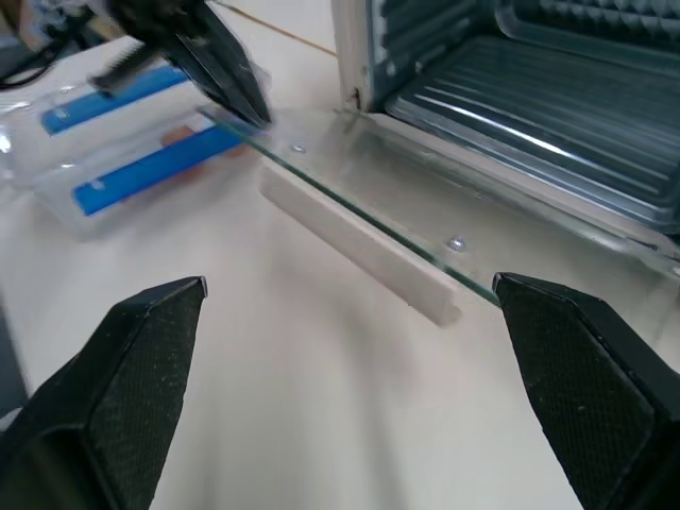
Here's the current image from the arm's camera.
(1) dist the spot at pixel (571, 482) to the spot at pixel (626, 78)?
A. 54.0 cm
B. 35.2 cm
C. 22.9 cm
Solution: B
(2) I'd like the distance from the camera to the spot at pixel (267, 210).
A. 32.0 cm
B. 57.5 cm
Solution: A
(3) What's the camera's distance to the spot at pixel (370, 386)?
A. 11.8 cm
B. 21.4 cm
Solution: B
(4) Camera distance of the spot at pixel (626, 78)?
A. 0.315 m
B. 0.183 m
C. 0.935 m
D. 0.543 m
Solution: A
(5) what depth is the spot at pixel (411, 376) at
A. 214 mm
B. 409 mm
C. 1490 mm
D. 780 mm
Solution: A
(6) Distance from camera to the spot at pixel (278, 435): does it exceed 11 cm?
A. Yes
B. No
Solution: A
